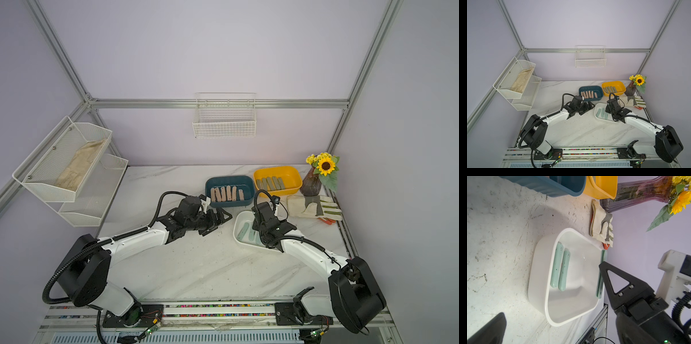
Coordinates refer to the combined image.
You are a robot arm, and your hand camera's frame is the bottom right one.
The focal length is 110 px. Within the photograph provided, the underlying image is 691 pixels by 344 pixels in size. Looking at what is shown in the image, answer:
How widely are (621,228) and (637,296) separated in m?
0.505

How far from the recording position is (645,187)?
1.340 ft

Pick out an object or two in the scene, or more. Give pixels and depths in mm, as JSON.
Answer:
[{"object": "white box", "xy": [539, 262], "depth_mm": 183}]

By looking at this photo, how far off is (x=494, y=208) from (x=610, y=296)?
22.9cm

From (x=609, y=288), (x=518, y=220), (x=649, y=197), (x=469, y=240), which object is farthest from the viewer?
(x=649, y=197)

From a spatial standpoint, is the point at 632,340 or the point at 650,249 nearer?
the point at 632,340

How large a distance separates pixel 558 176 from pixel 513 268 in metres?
0.210

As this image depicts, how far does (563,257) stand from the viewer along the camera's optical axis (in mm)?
291

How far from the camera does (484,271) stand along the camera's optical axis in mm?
135

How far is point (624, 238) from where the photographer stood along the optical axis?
0.631 meters

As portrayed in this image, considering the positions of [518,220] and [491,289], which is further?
[518,220]

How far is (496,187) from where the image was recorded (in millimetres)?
139

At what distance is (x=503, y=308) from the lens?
0.162 m

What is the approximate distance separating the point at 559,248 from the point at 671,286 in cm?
21.6

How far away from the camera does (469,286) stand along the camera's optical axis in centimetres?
12.1

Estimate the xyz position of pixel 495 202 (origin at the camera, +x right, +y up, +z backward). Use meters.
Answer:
(-0.120, 0.077, -0.139)

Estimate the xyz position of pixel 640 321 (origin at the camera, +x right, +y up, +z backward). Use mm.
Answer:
(88, -83, -178)

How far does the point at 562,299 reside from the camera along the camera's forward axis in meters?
0.302
